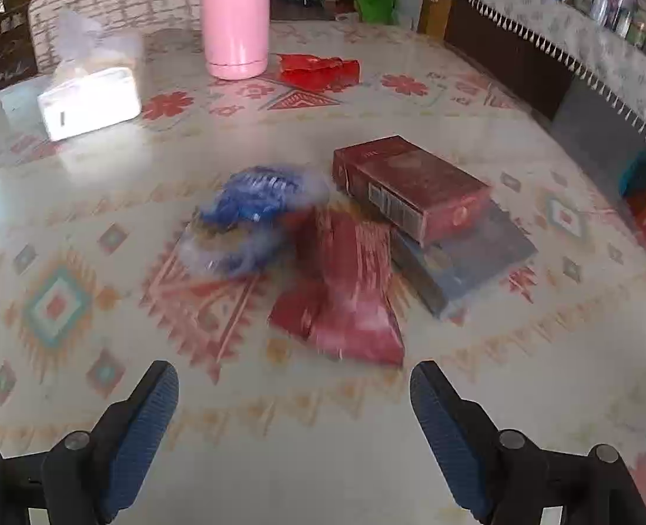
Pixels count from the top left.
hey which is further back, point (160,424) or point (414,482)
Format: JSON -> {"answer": "point (414,482)"}
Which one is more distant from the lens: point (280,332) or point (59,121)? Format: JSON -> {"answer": "point (59,121)"}
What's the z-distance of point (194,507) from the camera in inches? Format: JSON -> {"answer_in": 4.7}
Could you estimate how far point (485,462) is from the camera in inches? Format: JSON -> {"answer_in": 2.6}
